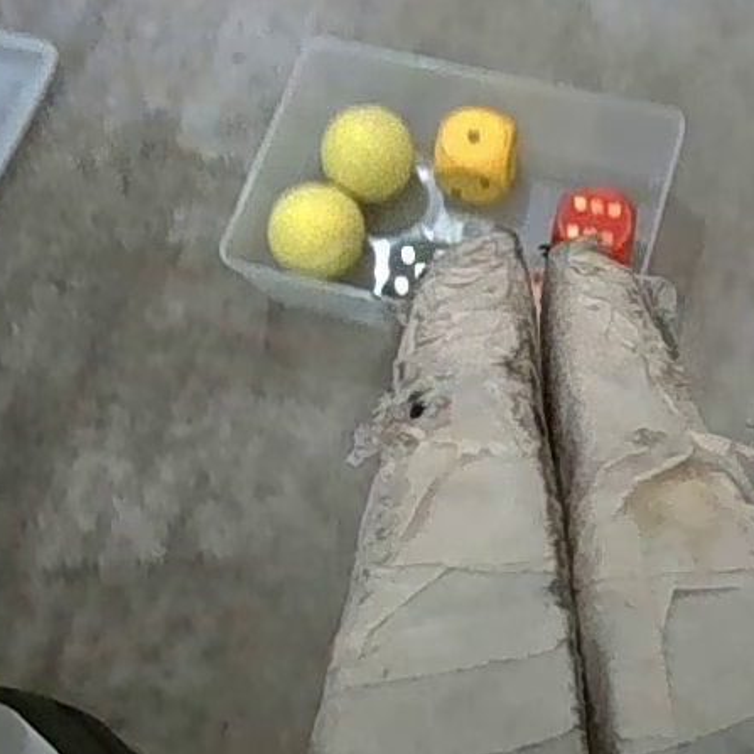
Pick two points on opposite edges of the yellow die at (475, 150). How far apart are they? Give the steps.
Real size: about 6.5 cm
Opposite edges: (467, 203), (483, 108)
Apparent size = sqrt((483 - 467)^2 + (203 - 108)^2) = 96 px
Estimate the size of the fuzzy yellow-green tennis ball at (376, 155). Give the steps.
Real size: about 6.6 cm
Opposite edges: (329, 124), (409, 178)
Apparent size = sqrt((409 - 329)^2 + (178 - 124)^2) = 97 px
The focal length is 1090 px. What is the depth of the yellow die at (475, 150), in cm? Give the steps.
Depth = focal length * real size / apparent size = 1090 * 6.5 / 96 = 73.8 cm
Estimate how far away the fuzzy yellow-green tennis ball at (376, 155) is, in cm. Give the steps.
Depth = focal length * real size / apparent size = 1090 * 6.6 / 97 = 74.2 cm
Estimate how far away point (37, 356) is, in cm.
76.4
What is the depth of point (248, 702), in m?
0.66
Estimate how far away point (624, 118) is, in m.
0.71
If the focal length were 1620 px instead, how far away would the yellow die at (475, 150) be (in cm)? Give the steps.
Depth = focal length * real size / apparent size = 1620 * 6.5 / 96 = 109.7 cm
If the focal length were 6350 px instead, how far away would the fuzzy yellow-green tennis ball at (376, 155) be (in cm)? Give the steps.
Depth = focal length * real size / apparent size = 6350 * 6.6 / 97 = 432.1 cm
